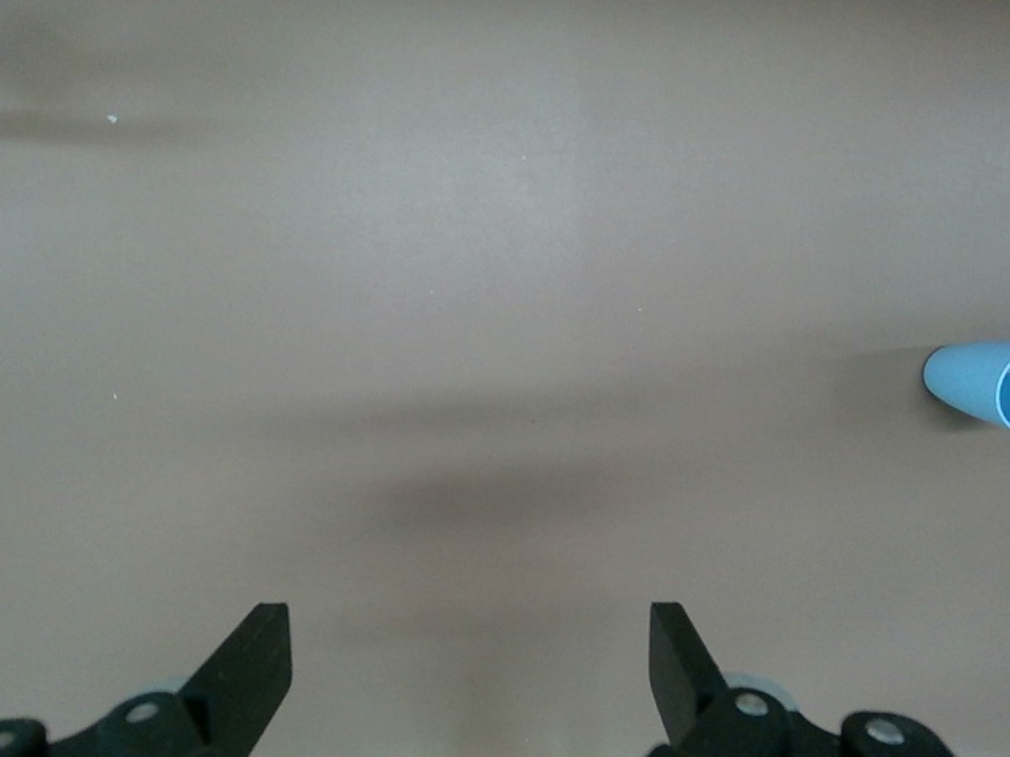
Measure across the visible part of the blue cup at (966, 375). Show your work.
Real size ≈ 6.4 cm
Opposite edges: (966, 344), (966, 412)
Size in the image = 412 - 344 = 68 px
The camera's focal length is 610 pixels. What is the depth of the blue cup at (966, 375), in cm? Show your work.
Depth = focal length · real size / size in the image = 610 · 6.4 / 68 = 57.4 cm
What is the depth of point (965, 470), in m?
0.639
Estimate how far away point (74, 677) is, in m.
0.642
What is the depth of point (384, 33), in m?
0.532
